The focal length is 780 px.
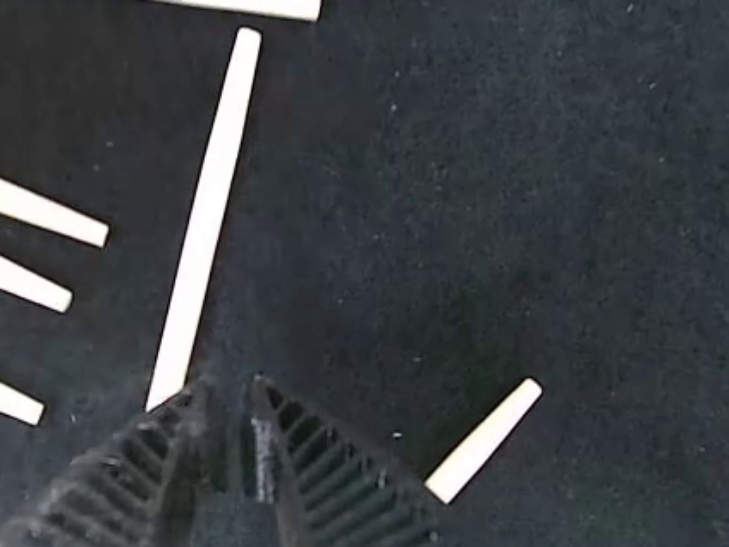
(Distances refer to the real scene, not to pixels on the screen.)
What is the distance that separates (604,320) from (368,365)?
1.97 inches

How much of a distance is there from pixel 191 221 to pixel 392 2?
60mm

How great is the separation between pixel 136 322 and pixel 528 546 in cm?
9.4

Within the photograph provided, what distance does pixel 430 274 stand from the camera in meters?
0.16

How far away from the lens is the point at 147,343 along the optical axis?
0.503 ft

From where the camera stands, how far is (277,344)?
158 millimetres

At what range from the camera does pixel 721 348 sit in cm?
17.3

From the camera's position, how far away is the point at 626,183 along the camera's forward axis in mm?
170

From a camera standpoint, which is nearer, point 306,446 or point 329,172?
point 306,446

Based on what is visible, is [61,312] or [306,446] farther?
[61,312]

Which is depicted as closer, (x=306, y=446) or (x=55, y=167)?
(x=306, y=446)

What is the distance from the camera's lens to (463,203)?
0.16 metres

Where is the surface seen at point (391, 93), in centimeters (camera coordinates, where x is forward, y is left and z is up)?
(16.2, -0.5, 3.7)

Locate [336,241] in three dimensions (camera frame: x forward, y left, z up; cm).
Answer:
(16.0, 0.6, 0.7)

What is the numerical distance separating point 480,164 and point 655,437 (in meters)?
0.07

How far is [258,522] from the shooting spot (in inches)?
6.20

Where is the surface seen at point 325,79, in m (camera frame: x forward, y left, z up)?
(0.160, 0.008, 0.039)

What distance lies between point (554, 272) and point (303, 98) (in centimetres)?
6.3

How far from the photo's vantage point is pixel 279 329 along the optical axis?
15.8 cm

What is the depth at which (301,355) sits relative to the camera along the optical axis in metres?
0.16

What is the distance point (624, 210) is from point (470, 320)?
4.0 centimetres
